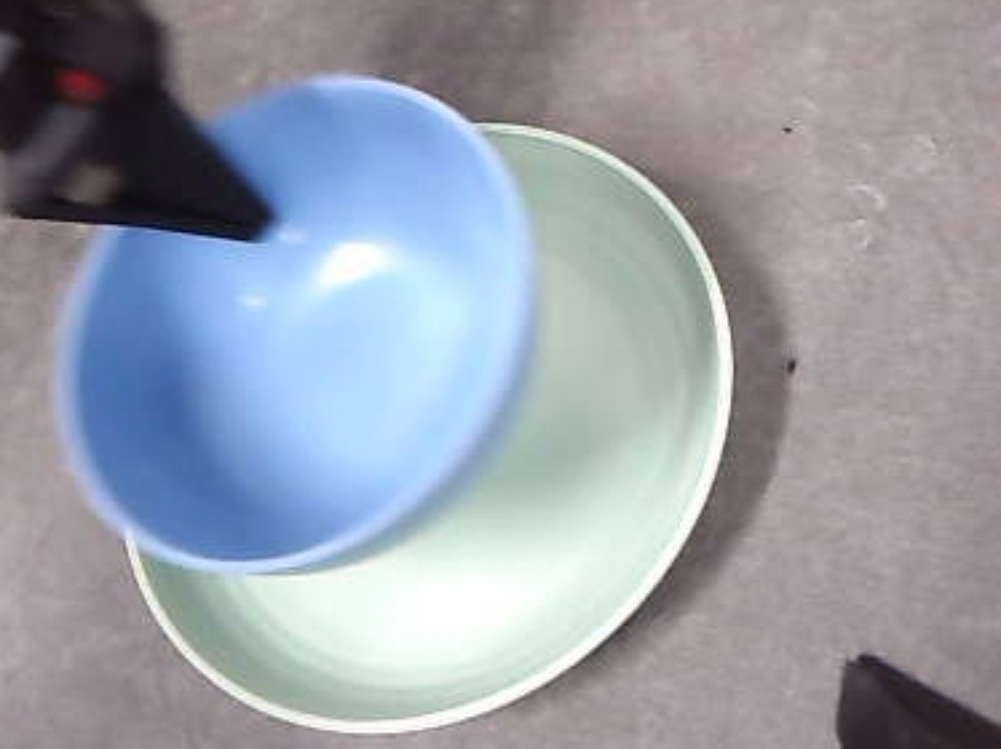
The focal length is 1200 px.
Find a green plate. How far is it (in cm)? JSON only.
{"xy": [432, 632], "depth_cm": 35.4}
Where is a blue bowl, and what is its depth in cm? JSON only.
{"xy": [271, 399], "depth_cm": 37.4}
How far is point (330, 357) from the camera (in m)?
0.37
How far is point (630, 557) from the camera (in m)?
0.33
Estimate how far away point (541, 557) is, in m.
0.35
